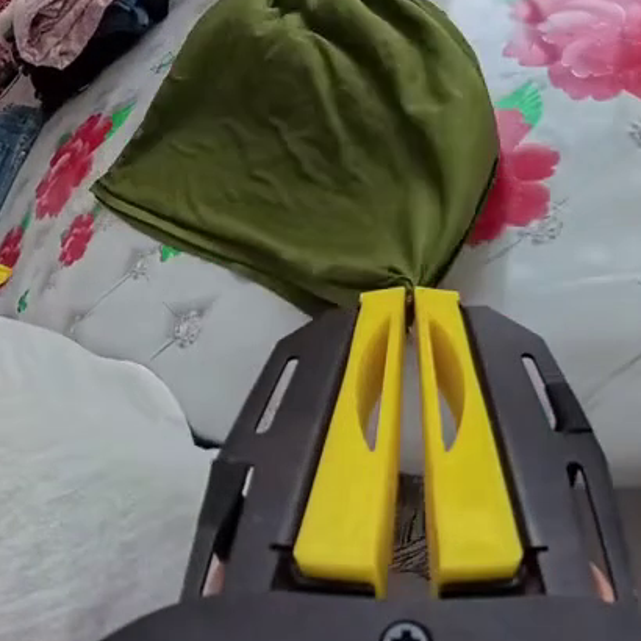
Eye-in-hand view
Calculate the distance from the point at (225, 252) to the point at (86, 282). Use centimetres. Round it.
27
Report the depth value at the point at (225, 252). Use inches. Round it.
18
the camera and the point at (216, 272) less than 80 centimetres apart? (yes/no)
Yes
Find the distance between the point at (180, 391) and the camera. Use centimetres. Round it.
43
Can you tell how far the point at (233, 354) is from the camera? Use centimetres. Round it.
41
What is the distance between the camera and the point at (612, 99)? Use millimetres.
317
